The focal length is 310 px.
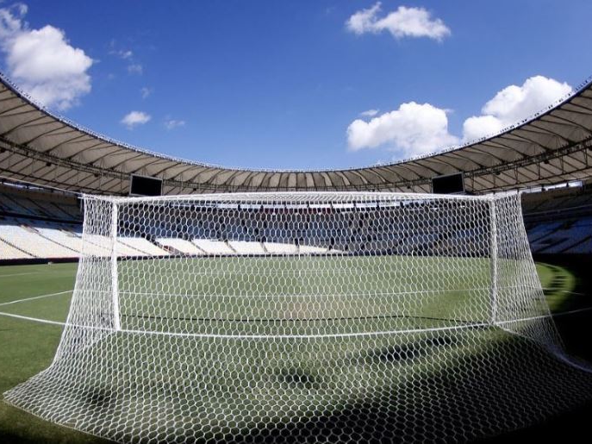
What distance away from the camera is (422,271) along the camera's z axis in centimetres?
1242

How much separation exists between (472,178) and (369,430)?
98.5 feet

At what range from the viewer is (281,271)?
44.8 feet

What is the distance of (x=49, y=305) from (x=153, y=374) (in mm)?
5149

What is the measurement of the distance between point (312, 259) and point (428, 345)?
41.4 feet

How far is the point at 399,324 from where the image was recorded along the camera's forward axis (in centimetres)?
519

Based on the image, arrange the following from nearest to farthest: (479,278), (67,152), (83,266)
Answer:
1. (83,266)
2. (479,278)
3. (67,152)

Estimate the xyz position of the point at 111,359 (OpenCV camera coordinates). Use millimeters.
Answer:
(-2085, 1556, 3486)

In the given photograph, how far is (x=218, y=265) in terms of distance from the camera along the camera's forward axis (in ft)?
56.6

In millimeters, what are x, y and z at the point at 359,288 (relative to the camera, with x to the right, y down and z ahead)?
(1809, 1896, 9032)

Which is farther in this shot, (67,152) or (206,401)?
(67,152)

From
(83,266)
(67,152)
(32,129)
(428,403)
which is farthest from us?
(67,152)

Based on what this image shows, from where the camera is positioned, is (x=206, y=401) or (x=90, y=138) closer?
(x=206, y=401)

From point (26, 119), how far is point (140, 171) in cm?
1007

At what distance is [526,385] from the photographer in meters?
3.03

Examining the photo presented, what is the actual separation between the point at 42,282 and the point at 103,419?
1061 cm

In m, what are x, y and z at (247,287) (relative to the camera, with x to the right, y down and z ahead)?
(-1.50, 2.01, 9.62)

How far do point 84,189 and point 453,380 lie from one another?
3253 centimetres

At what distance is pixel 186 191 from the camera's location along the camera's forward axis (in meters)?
32.1

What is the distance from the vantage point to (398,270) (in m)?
13.5

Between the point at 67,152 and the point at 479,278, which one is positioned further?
the point at 67,152

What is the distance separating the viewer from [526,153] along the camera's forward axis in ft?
69.4

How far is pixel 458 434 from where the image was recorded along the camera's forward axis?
7.46ft
